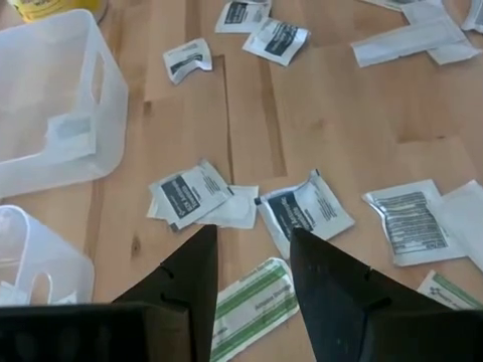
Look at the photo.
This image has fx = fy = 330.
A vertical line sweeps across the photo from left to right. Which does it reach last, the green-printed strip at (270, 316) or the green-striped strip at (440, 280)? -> the green-striped strip
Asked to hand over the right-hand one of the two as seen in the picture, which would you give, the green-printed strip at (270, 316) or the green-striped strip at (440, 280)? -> the green-striped strip
